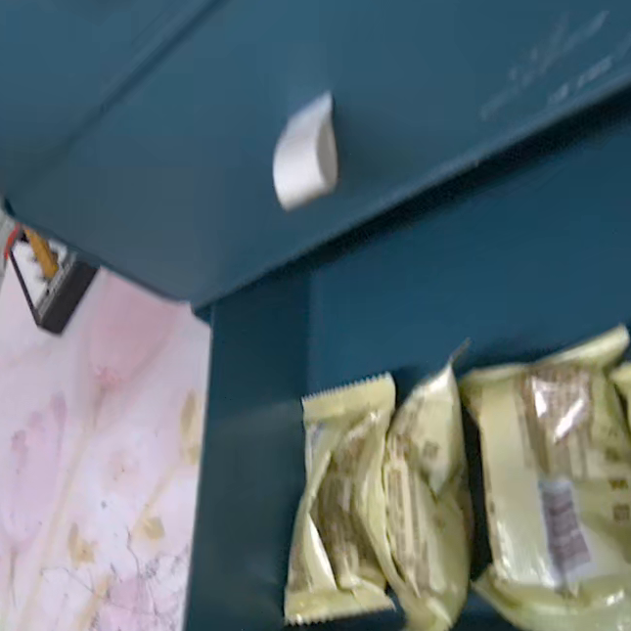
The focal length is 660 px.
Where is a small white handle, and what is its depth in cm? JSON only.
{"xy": [303, 151], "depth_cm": 15.3}
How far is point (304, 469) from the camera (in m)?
0.275
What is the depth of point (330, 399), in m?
0.265
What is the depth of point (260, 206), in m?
0.193
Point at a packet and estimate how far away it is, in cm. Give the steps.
Location: (336, 578)
Edges: (338, 617), (341, 387)
Span in pixels = √((341 - 338)² + (617 - 387)²) = 230 px
Actual span ≈ 8.2 cm
Depth = focal length · actual span / span in pixels = 660 · 8.2 / 230 = 23.5 cm
